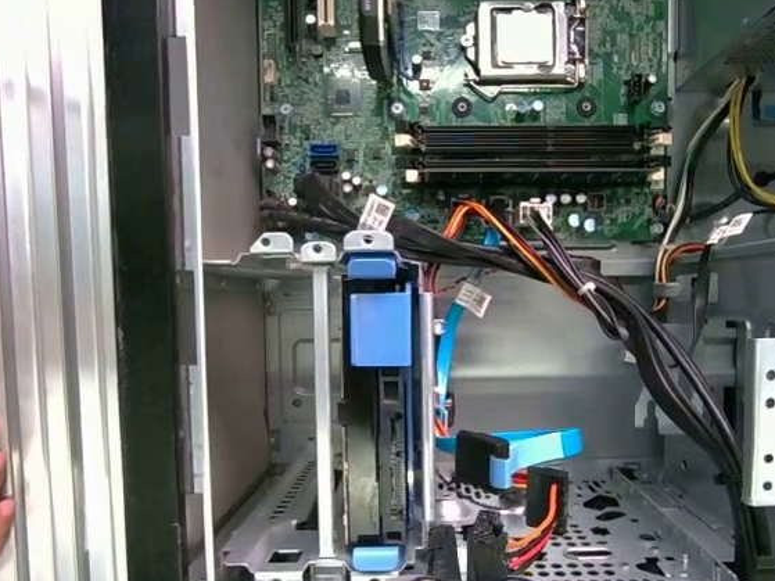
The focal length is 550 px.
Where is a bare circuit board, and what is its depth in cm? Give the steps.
Position in the image: (517, 106)
Endpoints: (264, 119), (667, 119)
Span in pixels = 667 - 264 = 403 px
Real span ≈ 24.0 cm
Distance = focal length × real span / span in pixels = 550 × 24.0 / 403 = 32.8 cm
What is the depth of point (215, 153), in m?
0.257
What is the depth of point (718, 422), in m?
0.234
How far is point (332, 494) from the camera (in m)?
0.202
